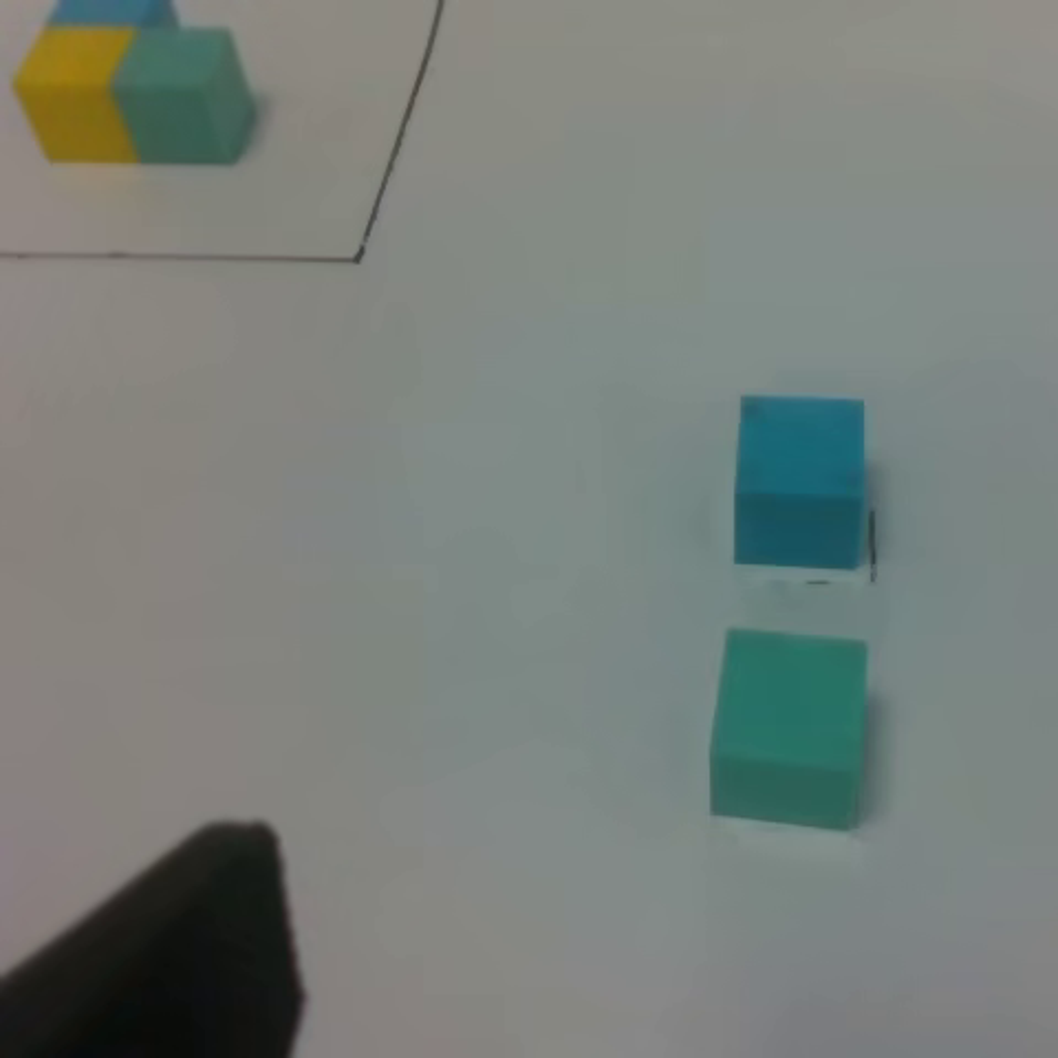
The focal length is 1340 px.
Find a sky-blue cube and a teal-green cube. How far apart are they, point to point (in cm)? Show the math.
Sky-blue cube: pixel (801, 472), depth ≈ 41.7 cm
Teal-green cube: pixel (790, 710), depth ≈ 37.0 cm
Offset in the image plane ≈ 6.8 cm
Depth offset = 41.7 - 37.0 = 4.7 cm
Total distance = sqrt(offset in the image plane^2 + depth offset^2) = sqrt(6.8^2 + 4.7^2) = 8.3 cm
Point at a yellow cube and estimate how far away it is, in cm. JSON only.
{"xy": [67, 76], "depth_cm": 54.0}
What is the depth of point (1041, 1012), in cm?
35.2
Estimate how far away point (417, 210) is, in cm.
55.4
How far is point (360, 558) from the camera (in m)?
0.444
